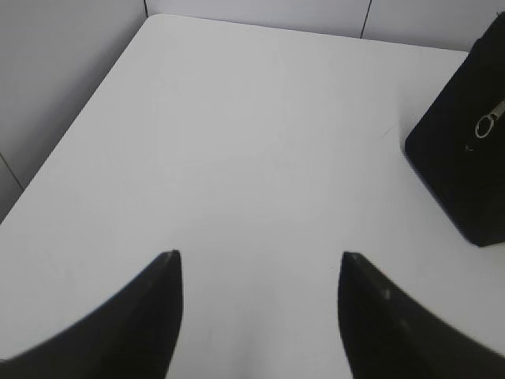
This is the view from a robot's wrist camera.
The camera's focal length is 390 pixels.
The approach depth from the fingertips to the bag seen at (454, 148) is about 29.8 cm.
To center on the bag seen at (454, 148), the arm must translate right.
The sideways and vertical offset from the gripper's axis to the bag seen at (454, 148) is 21.0 cm to the right and 4.8 cm down.
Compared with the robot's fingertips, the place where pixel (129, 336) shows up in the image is lower.
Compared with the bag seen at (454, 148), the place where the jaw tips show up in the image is lower.
